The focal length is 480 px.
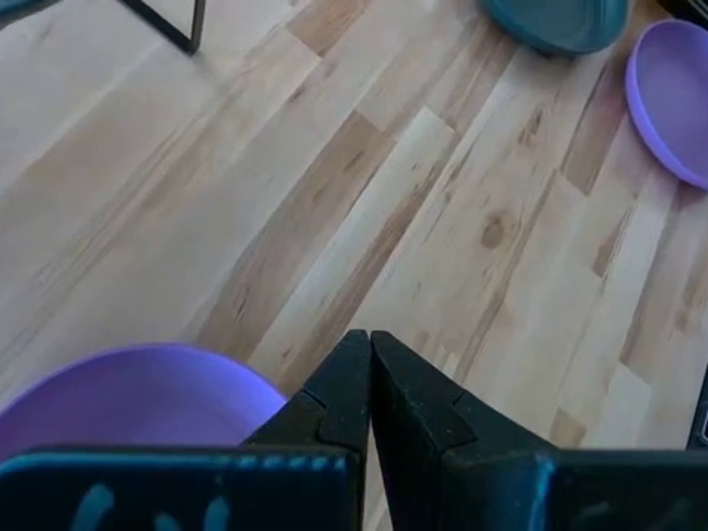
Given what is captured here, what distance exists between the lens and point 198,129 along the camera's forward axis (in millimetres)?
329

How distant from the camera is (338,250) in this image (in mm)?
348

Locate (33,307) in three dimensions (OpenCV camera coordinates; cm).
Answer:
(-18.6, 2.4, 26.6)

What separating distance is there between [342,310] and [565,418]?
0.672ft

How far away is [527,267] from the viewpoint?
1.344 feet

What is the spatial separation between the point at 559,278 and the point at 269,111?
0.917 ft

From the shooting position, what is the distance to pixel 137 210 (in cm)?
30.1

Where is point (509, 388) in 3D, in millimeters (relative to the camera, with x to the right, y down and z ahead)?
(120, 95, 375)

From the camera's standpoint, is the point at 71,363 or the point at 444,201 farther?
the point at 444,201

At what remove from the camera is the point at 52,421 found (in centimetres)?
24.4

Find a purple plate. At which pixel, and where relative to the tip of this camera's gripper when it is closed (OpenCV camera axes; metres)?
[112,421], offset (-0.141, 0.068, 0.153)

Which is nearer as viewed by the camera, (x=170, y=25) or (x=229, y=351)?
(x=229, y=351)

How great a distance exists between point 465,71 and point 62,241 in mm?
356

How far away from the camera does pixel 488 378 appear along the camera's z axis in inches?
14.57

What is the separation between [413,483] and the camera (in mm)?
71

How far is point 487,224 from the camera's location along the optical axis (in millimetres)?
405

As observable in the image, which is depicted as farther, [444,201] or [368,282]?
[444,201]

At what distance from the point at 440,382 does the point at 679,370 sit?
18.59 inches
